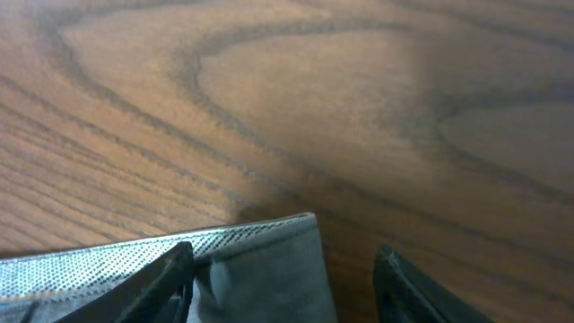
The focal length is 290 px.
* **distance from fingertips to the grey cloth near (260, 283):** 15 millimeters
